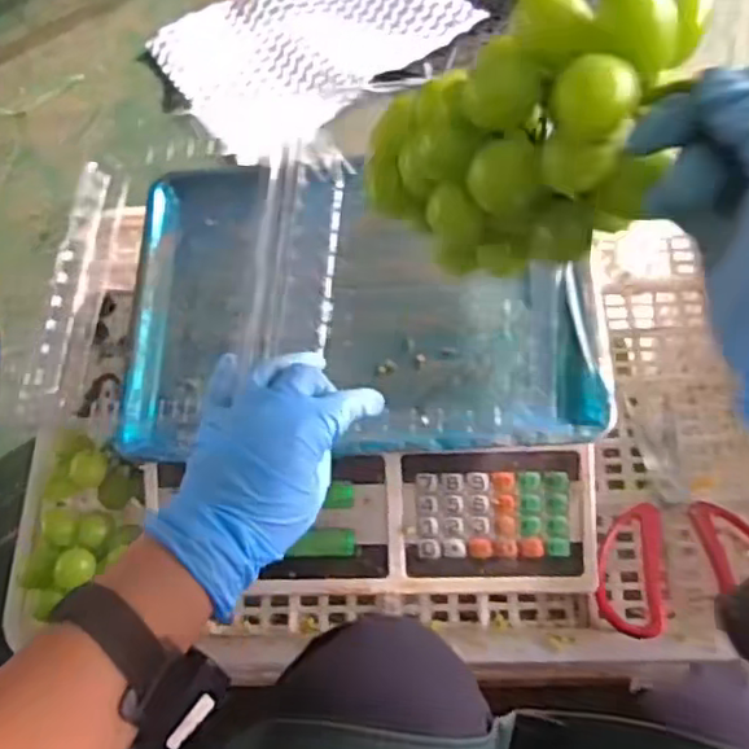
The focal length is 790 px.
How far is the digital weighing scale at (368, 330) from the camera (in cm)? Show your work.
Edges: (132, 324), (602, 308)
Actual span ≈ 34.2 cm
Apparent span = √((602 − 132)² + (324 − 308)²) = 470 px
Depth = focal length × actual span / apparent span = 790 × 34.2 / 470 = 57.5 cm
